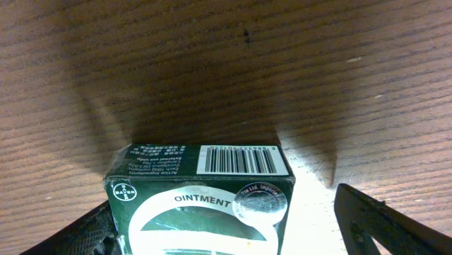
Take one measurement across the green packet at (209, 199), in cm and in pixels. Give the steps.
Physical size ≈ 6.1 cm
Edges: (109, 199), (290, 199)
Size in pixels = 290 - 109 = 181 px
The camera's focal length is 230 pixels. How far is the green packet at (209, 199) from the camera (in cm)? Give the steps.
Depth = focal length · physical size / size in pixels = 230 · 6.1 / 181 = 7.8 cm
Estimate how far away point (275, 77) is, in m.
0.084
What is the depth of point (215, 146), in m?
0.091
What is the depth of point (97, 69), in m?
0.084
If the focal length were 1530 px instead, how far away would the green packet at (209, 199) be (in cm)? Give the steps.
Depth = focal length · physical size / size in pixels = 1530 · 6.1 / 181 = 51.6 cm
